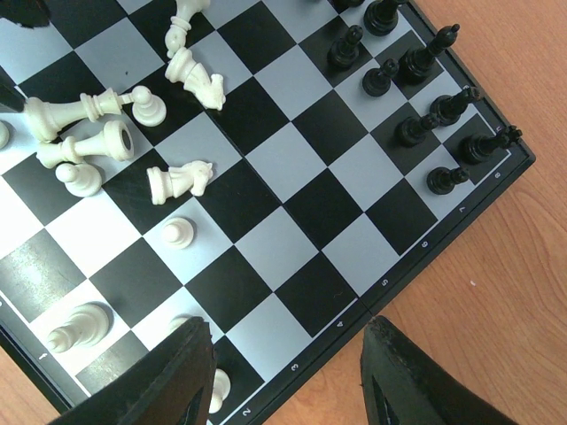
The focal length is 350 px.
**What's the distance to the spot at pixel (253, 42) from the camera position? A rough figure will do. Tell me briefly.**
0.19 m, roughly.

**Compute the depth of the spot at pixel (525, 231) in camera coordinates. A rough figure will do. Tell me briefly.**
0.22 m from the camera.

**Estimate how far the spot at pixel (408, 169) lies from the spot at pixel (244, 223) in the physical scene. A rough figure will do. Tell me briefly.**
Around 0.10 m, point to point.

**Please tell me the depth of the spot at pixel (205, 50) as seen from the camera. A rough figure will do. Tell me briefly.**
0.18 m.

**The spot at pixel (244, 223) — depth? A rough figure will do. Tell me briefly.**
Depth: 0.18 m.

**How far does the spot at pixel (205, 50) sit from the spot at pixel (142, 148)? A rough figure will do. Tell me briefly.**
Roughly 0.06 m.

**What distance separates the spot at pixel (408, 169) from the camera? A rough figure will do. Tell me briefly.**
Depth: 0.20 m.

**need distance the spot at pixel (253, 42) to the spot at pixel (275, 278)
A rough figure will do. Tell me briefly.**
0.13 m

